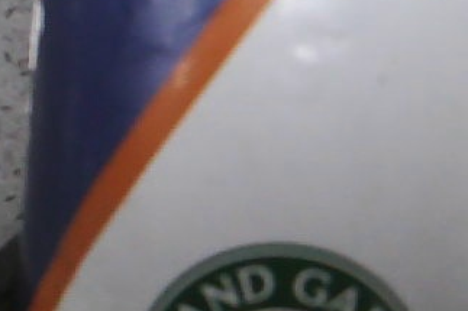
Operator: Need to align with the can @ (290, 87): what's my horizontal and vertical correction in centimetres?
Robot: Right: 0.1 centimeters; up: 4.7 centimeters
